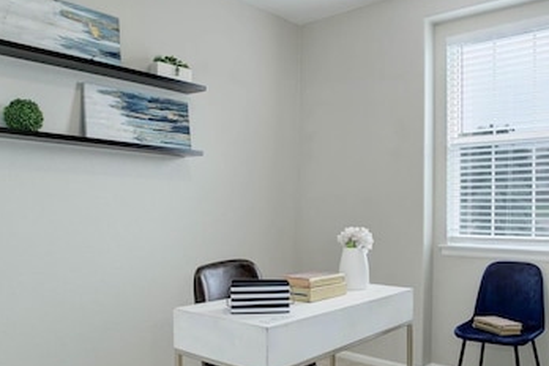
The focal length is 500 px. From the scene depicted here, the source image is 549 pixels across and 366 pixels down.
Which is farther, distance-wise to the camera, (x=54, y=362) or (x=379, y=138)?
(x=379, y=138)

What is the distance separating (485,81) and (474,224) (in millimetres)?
1053

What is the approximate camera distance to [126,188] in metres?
3.37

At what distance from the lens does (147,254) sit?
3447 mm

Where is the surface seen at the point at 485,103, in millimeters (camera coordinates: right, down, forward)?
(1542, -580, 3468)

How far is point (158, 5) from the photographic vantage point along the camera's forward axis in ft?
11.7

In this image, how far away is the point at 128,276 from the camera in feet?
11.0

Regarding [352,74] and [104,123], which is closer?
[104,123]

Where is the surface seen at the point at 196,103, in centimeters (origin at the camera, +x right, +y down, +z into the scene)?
(-53, -56, 374)

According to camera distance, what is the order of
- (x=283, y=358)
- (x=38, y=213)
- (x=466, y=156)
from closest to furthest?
1. (x=283, y=358)
2. (x=38, y=213)
3. (x=466, y=156)

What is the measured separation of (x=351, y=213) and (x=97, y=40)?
2.17m

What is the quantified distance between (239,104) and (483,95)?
1.87m

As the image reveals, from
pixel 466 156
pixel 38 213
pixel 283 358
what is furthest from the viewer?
pixel 466 156

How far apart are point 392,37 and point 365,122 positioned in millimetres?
686

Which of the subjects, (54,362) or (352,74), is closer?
(54,362)

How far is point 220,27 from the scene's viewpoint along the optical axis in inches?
155

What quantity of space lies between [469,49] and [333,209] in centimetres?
165

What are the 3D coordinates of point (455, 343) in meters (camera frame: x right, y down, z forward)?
(1.34, 1.18, 3.44)

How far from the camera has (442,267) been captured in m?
3.56

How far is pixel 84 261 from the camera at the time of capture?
316cm

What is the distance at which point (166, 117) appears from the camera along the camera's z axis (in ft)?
11.5

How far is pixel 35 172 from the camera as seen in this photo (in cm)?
299

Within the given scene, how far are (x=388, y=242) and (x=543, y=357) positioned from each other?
1.35 m
